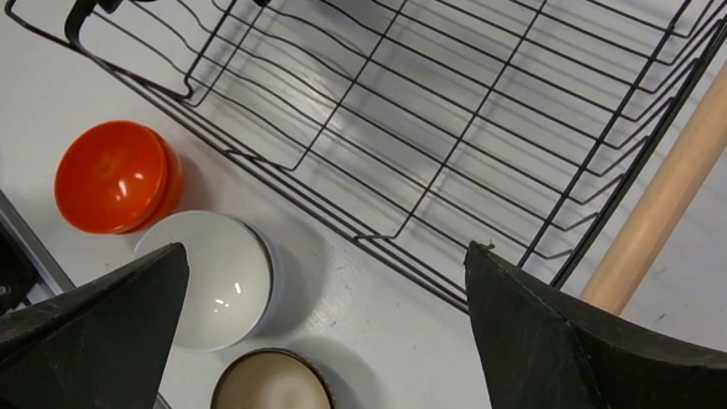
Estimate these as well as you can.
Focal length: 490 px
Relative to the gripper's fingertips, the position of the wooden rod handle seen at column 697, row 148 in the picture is higher.
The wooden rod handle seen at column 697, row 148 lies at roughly 22.1 cm from the camera.
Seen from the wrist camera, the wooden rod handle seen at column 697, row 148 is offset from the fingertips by 16.8 cm to the right.
